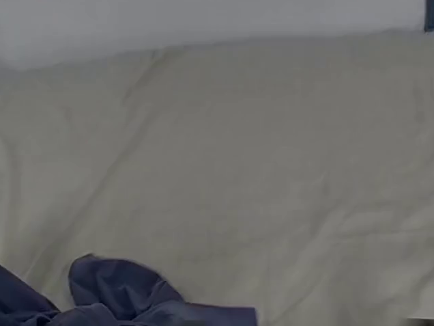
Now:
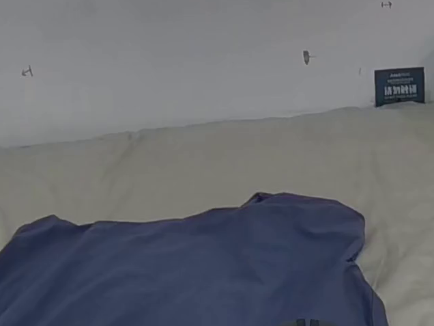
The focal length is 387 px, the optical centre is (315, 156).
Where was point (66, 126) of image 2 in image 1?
[84, 46]
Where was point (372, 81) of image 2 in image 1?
[422, 3]
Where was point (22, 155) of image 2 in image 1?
[35, 79]
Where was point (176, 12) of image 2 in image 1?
out of view
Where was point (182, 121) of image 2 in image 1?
[212, 38]
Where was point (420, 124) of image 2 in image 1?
out of view
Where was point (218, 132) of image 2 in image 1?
[252, 51]
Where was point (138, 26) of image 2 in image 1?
out of view
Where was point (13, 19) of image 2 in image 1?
out of view
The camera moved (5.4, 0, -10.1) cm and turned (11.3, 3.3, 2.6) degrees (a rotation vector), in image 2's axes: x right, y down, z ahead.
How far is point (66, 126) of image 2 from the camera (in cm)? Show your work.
Match in image 1: (84, 46)
Lens distortion: too large to triangulate
Depth ~ 118.1 cm
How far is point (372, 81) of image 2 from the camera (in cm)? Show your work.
Match in image 1: (422, 3)
Lens distortion: too large to triangulate
Depth ~ 126.8 cm
